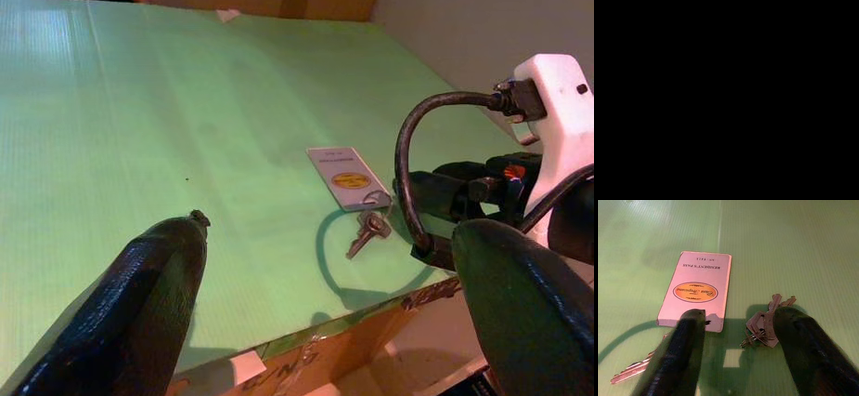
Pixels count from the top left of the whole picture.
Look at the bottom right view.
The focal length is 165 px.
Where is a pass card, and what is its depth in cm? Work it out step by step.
Position in the image: (697, 290)
Edges: (669, 286), (727, 294)
Span in pixels = √((727 - 669)² + (294 - 286)²) = 59 px
Physical span ≈ 5.6 cm
Distance = focal length × physical span / span in pixels = 165 × 5.6 / 59 = 15.7 cm
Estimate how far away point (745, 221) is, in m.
0.206
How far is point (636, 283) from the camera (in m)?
0.159
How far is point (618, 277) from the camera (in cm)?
16.3
